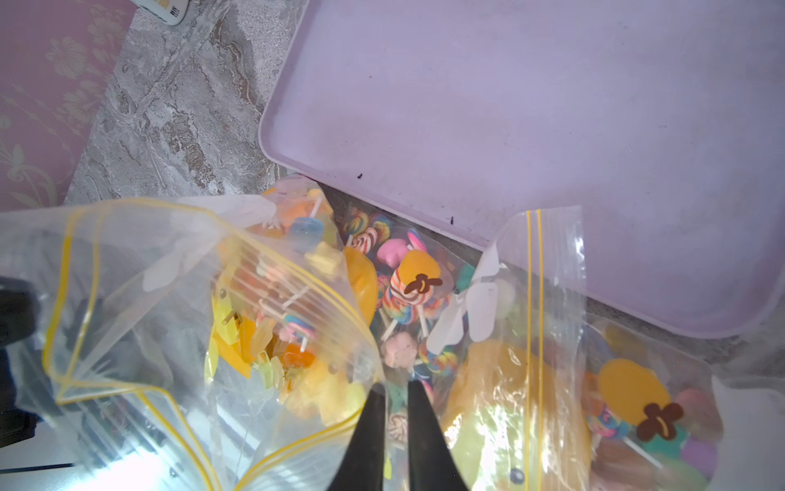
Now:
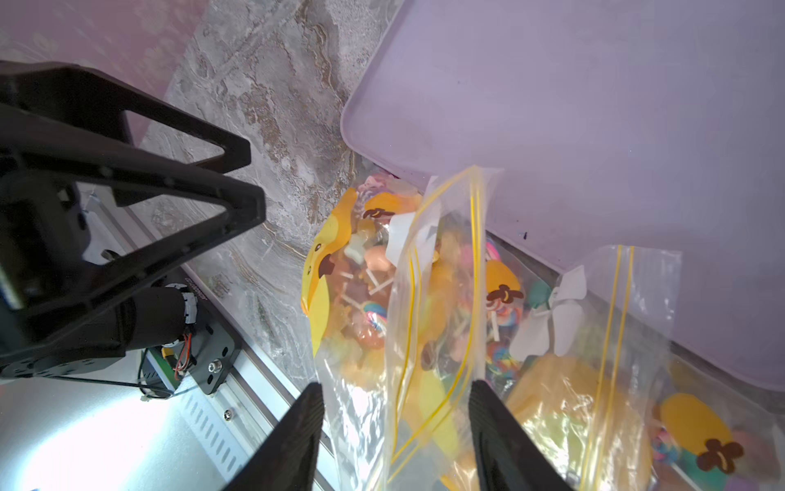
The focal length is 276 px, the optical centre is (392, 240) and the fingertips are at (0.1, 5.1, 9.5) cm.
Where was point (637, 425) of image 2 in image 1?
[569, 404]
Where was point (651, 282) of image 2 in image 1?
[560, 240]
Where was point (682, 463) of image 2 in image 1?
[632, 436]
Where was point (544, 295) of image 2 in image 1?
[469, 279]
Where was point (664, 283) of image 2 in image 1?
[572, 239]
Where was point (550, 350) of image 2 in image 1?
[465, 335]
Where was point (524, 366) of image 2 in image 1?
[459, 359]
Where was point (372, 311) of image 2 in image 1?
[292, 324]
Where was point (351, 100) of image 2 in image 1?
[267, 111]
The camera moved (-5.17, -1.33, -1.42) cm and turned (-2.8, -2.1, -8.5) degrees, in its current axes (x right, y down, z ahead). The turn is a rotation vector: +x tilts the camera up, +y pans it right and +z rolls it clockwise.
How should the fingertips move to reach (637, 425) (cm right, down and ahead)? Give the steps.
Same point in image 1: (569, 404)
Lens distortion: small
Corrected for the turn = (569, 404) rotated by (2.8, 2.1, 8.5) degrees = (553, 414)
Shift in x = 553 - 637 = -84 px
Pixels from centre = 553 - 392 = 161 px
Depth = (focal length × move right - pixels from centre × move ahead) / shift = (276 × (-5.17) - 161 × (-1.42)) / (-84) = (-1426.92 - (-228.62)) / (-84) = -1198.3 / (-84) = 14.3 cm
Right of the camera ≈ 12.7 cm
Down from the camera ≈ 9.0 cm
From the fingertips = (right, down, depth) - fingertips = (12.7, 9.0, 14.3) - (0.1, 5.1, 9.5) = (12.6, 3.9, 4.8) cm
If I closed now, would that point be between the fingertips? no
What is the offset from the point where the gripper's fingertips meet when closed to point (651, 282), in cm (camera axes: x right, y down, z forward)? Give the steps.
Same point in image 1: (560, 240)
Lens distortion: small
Corrected for the turn = (560, 240) rotated by (2.8, 2.1, 8.5) degrees = (573, 253)
Shift in x = 573 - 651 = -78 px
Pixels from centre = 573 - 392 = 181 px
Depth = (focal length × move right - pixels from centre × move ahead) / shift = (276 × (-5.17) - 181 × (-1.42)) / (-78) = (-1426.92 - (-257.02)) / (-78) = -1169.9 / (-78) = 15.0 cm
Right of the camera ≈ 14.1 cm
Down from the camera ≈ 2.1 cm
From the fingertips = (right, down, depth) - fingertips = (14.1, 2.1, 15.0) - (0.1, 5.1, 9.5) = (14.0, -3.0, 5.5) cm
If I closed now, would that point be between the fingertips? no
